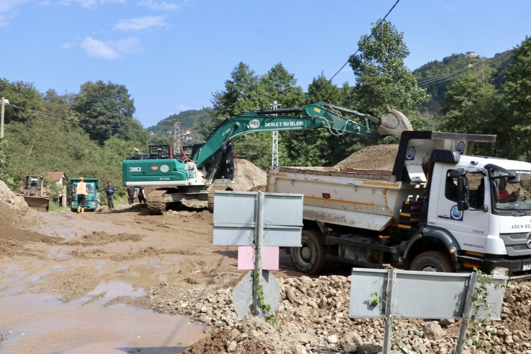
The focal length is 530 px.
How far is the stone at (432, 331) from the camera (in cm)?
659.0
